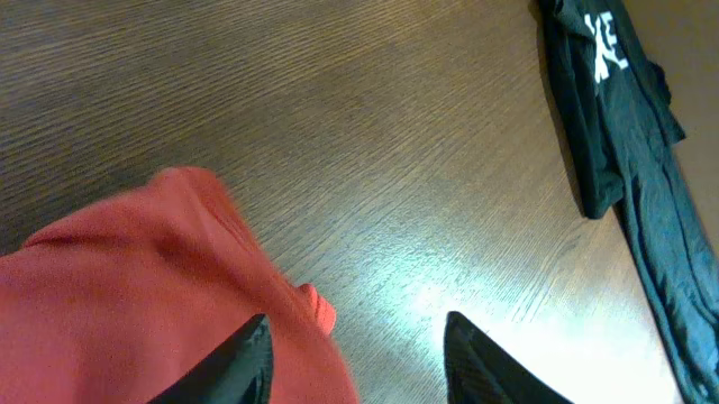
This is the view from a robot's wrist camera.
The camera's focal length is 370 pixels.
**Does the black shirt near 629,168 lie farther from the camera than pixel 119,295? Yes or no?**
yes

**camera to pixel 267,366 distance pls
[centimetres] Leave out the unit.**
9.1

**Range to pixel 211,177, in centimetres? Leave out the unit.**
18.7

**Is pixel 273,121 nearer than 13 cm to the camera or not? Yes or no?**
no

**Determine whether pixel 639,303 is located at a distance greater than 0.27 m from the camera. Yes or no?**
yes

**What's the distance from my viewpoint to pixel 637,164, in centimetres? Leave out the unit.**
47.4

